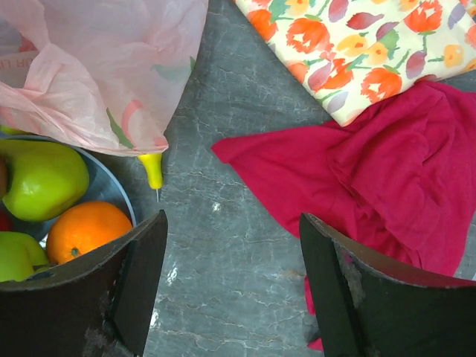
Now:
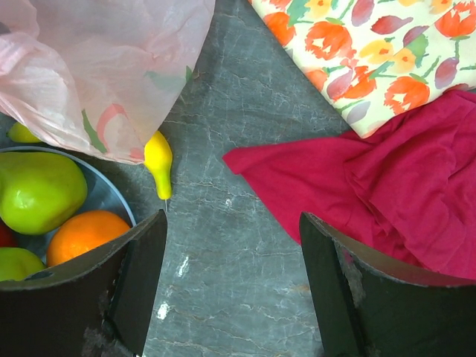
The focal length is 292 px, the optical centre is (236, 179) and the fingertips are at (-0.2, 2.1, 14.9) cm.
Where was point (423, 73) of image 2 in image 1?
[395, 64]
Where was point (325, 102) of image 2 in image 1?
[307, 94]
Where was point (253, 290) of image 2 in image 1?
[243, 276]
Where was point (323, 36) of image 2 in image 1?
[303, 32]
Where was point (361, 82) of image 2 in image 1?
[339, 74]
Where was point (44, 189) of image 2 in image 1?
[51, 177]
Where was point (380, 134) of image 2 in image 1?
[358, 123]
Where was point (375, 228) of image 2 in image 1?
[357, 211]
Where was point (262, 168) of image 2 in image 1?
[250, 157]
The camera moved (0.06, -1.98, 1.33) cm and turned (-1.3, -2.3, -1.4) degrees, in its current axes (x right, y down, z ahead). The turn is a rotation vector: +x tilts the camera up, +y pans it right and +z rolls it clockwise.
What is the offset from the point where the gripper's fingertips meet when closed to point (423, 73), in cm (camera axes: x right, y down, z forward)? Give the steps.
Match in image 1: (395, 64)
Lens distortion: small
Without the rotation = (395, 64) rotated by (1.3, 2.3, 1.4) degrees = (415, 58)
Shift in y = 58 - 73 = -15 px
Pixels from centre = 58 - 179 = -121 px
Depth = (focal length × move down - pixels from centre × move ahead) / shift = (292 × (-1.98) - (-121) × 1.33) / (-15) = (-578.16 - (-160.93)) / (-15) = -417.23 / (-15) = 27.8 cm
Right of the camera ≈ 18.1 cm
Down from the camera ≈ -10.2 cm
From the fingertips = (right, down, depth) - fingertips = (18.1, -10.2, 27.8) - (-0.2, 2.1, 14.9) = (18.3, -12.3, 12.9) cm
Between the fingers? no
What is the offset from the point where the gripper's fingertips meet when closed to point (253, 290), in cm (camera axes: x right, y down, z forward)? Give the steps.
Match in image 1: (243, 276)
Lens distortion: small
Without the rotation = (243, 276) rotated by (1.3, 2.3, 1.4) degrees = (252, 269)
Shift in y = 269 - 290 = -21 px
Pixels from centre = 269 - 179 = 90 px
Depth = (focal length × move down - pixels from centre × move ahead) / shift = (292 × (-1.98) - 90 × 1.33) / (-21) = (-578.16 - 119.7) / (-21) = -697.86 / (-21) = 33.2 cm
Right of the camera = (x - centre x) × depth / focal length = (253 - 236) × 33.2 / 292 = 1.9 cm
Down from the camera = (y - centre y) × depth / focal length = (290 - 179) × 33.2 / 292 = 12.6 cm
From the fingertips = (right, down, depth) - fingertips = (1.9, 12.6, 33.2) - (-0.2, 2.1, 14.9) = (2.1, 10.5, 18.3) cm
Between the fingers? no
